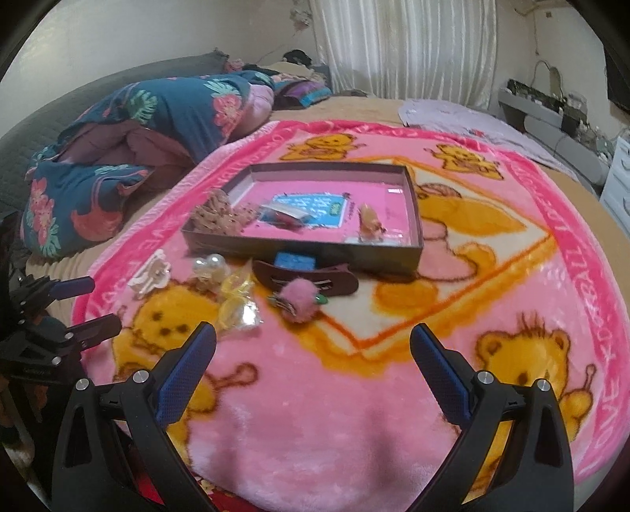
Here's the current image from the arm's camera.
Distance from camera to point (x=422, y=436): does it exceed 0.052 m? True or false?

True

